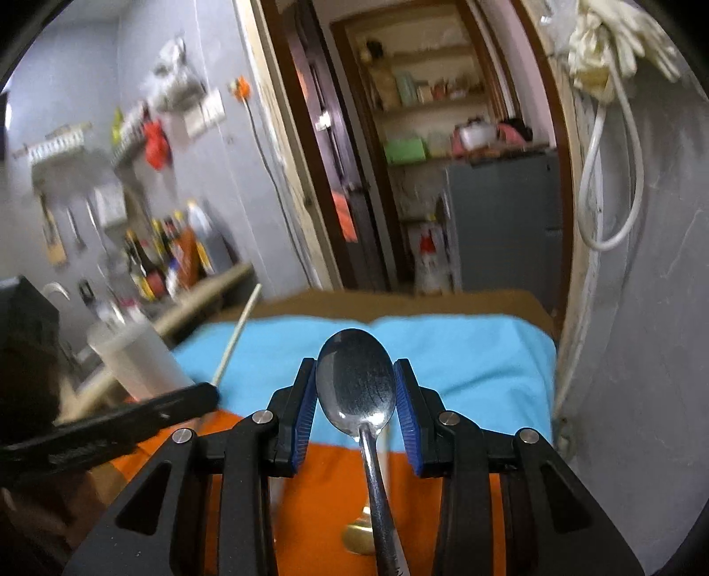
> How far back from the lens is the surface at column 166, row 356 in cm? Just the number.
22.8
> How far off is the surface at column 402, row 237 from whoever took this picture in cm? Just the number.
188.3
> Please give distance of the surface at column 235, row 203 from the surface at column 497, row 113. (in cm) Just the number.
159.4
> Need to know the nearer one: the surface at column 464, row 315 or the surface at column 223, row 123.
surface at column 464, row 315
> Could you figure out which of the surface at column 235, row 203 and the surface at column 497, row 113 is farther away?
surface at column 497, row 113
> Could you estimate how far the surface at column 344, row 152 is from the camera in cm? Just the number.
120.0
